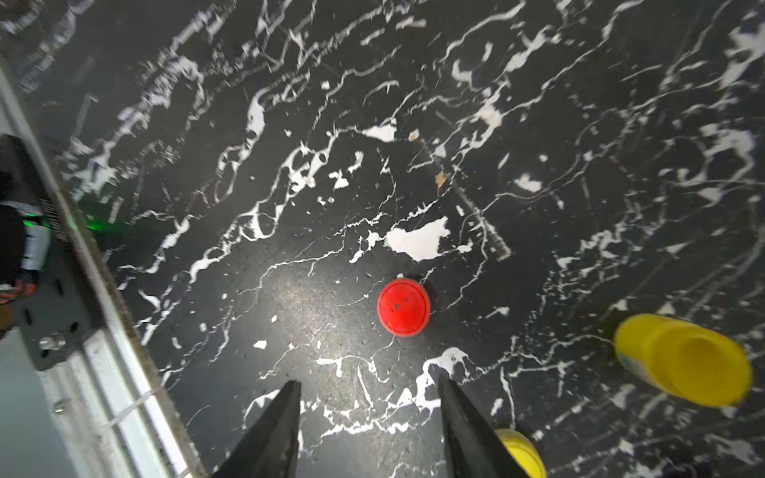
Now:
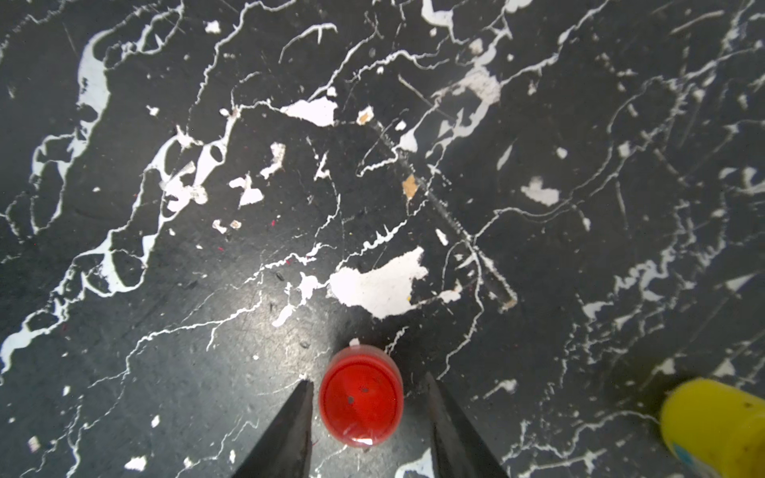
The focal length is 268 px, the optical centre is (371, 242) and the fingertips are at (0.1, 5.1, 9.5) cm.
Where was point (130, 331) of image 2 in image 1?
[264, 262]
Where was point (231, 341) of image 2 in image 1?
[323, 271]
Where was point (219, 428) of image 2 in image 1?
[312, 325]
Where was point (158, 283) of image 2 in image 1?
[282, 234]
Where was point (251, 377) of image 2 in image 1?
[334, 294]
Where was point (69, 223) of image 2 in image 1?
[235, 197]
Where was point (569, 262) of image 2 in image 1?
[548, 229]
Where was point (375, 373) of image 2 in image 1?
[412, 294]
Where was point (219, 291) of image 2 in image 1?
[318, 240]
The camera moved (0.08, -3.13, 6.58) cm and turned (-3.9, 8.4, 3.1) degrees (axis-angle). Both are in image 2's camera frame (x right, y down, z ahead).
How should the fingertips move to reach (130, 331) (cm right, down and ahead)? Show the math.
In image 1: (264, 262)
Lens distortion: small
Without the rotation = (264, 262) rotated by (3.9, -8.4, -3.1) degrees = (217, 252)
Shift in x = 217 - 130 = 87 px
Pixels from centre = 217 - 371 = -154 px
Depth = (focal length * move right - pixels from centre * move ahead) / shift = (268 * 0.08 - (-154) * 6.58) / 87 = (21.44 - (-1013.32)) / 87 = 1034.76 / 87 = 11.9 cm
Right of the camera ~ -10.8 cm
Down from the camera ~ 3.7 cm
Offset = (right, down, depth) - fingertips = (-10.8, 3.7, 11.9) - (0.1, 5.1, 9.5) = (-10.9, -1.4, 2.4) cm
If I closed now, would that point be between the fingertips? no
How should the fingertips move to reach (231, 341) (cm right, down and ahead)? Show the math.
In image 1: (323, 271)
Lens distortion: small
Without the rotation = (323, 271) rotated by (3.9, -8.4, -3.1) degrees = (283, 257)
Shift in y = 257 - 341 = -84 px
Pixels from centre = 257 - 242 = 15 px
Depth = (focal length * move down - pixels from centre * move ahead) / shift = (268 * (-3.13) - 15 * 6.58) / (-84) = (-838.84 - 98.7) / (-84) = -937.54 / (-84) = 11.2 cm
Right of the camera ~ -5.9 cm
Down from the camera ~ 3.9 cm
Offset = (right, down, depth) - fingertips = (-5.9, 3.9, 11.2) - (0.1, 5.1, 9.5) = (-6.0, -1.2, 1.7) cm
If I closed now, would that point be between the fingertips? no
